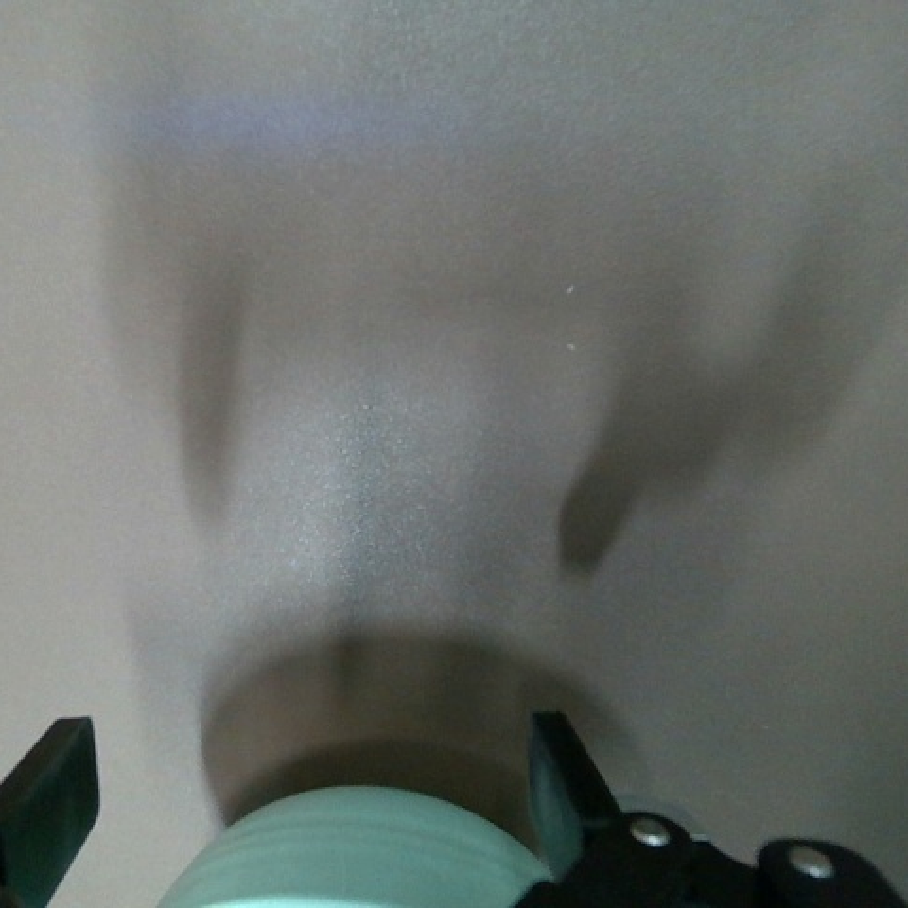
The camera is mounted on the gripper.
Find the offset of the green bowl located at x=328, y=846 from the fingertip point, expressed in the gripper frame. -> Right: 2 millimetres / down: 32 millimetres / forward: 3 millimetres.
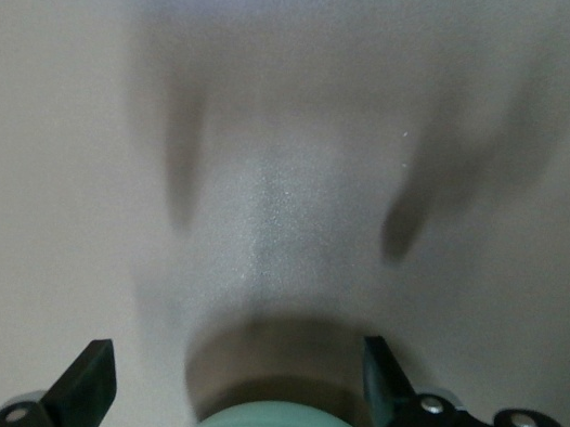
Find the offset of the green bowl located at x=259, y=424 from the fingertip point, expressed in the gripper frame. -> Right: 7 millimetres / down: 46 millimetres / forward: 15 millimetres.
